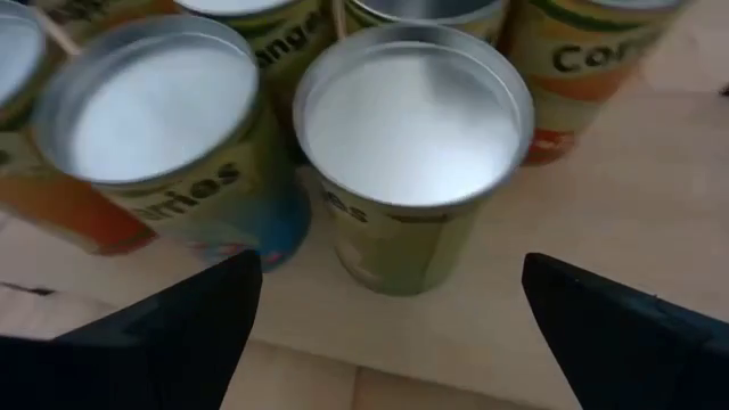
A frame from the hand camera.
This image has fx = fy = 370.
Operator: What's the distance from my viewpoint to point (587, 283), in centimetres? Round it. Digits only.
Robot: 9
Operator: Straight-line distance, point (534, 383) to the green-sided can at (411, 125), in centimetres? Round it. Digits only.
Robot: 13
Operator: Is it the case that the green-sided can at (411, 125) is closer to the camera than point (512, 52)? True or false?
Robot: True
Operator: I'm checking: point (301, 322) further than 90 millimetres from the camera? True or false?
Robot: True
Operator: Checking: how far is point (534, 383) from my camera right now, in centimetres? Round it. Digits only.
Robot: 16
